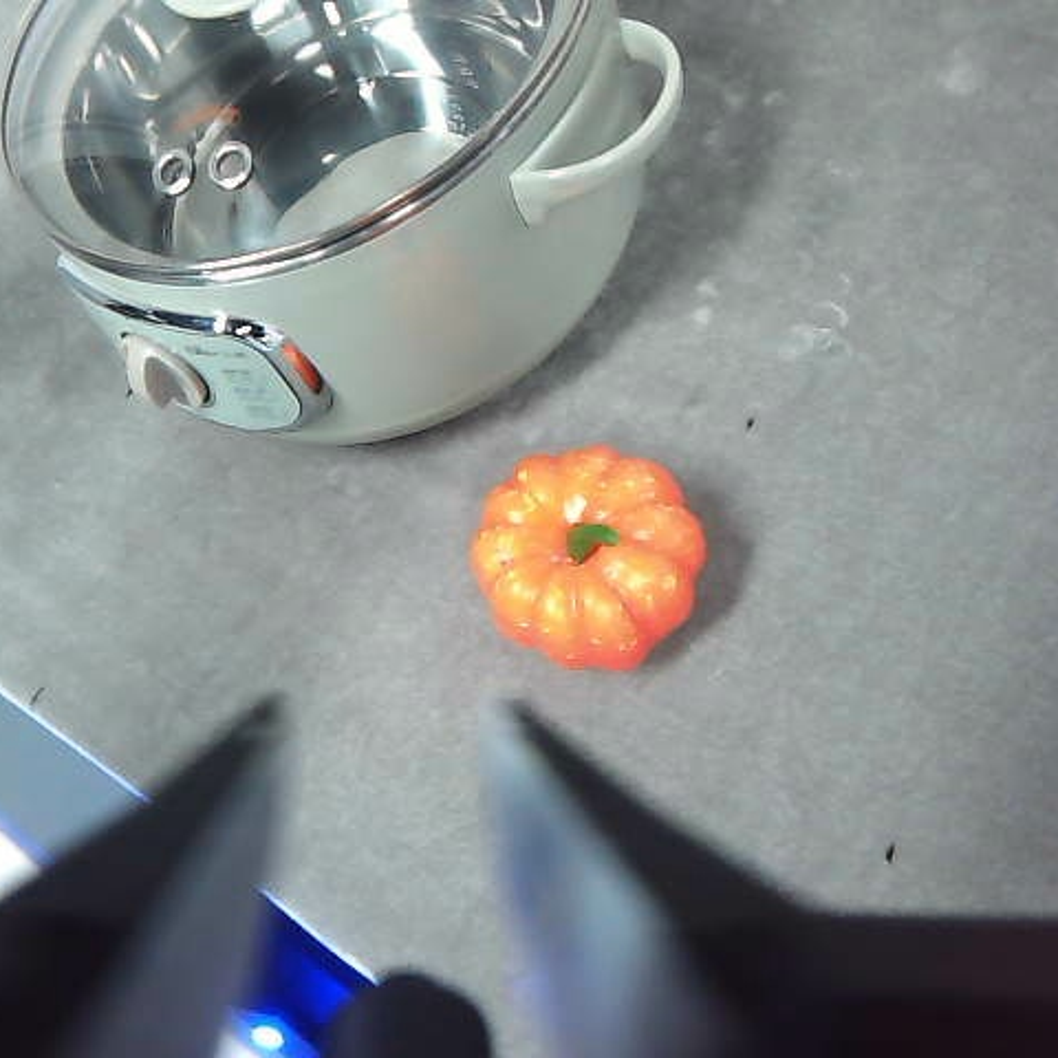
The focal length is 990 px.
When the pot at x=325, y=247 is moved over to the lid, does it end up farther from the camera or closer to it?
farther

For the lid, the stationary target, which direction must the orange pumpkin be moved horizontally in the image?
left

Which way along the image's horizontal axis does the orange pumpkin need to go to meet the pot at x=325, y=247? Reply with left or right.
left

